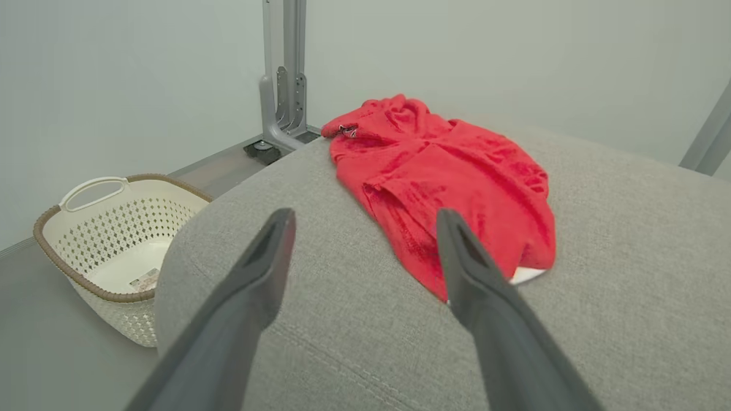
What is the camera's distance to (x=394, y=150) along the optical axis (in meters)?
0.34

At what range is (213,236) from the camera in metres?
0.29

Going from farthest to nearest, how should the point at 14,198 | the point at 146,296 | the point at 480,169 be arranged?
the point at 14,198 → the point at 146,296 → the point at 480,169

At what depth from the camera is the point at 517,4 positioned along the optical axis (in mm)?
735

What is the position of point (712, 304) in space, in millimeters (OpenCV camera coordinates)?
(250, 72, 253)

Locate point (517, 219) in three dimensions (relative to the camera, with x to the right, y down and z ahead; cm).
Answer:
(11.8, 1.0, 27.8)

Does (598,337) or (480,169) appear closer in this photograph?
(598,337)

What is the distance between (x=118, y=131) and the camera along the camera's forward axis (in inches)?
26.49

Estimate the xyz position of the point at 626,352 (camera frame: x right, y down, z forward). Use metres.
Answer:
(0.164, 0.093, 0.223)

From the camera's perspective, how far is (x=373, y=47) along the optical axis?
3.054ft

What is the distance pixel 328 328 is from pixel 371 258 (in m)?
0.06

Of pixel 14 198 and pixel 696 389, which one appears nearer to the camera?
pixel 696 389

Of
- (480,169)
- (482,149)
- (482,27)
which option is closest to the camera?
(480,169)

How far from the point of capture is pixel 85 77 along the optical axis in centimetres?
58.7

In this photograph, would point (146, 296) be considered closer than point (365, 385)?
No

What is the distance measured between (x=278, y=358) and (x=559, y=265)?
214mm

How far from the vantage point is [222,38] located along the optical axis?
2.614ft

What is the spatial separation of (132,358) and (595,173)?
660 mm

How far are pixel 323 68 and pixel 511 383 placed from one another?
106.8cm

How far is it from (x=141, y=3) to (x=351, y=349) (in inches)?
28.50

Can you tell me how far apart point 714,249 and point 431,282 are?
0.26m

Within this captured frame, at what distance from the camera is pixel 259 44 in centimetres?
90.3

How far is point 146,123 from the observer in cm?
71.6
